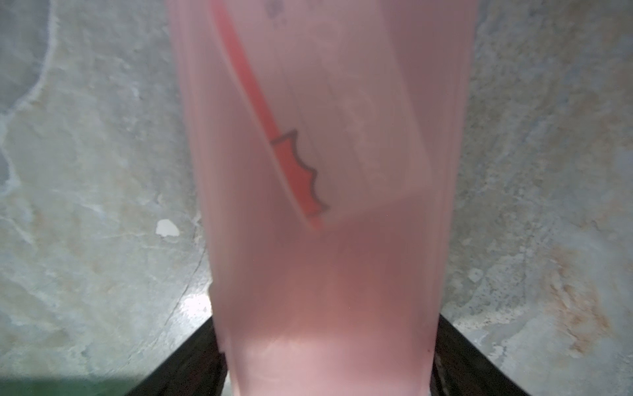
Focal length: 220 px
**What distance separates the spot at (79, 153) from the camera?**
roughly 8 centimetres

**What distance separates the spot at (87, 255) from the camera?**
roughly 9 centimetres

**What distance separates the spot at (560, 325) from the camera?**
roughly 10 centimetres

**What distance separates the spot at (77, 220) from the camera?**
roughly 9 centimetres

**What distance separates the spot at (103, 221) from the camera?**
roughly 9 centimetres

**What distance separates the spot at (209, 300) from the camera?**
roughly 10 centimetres

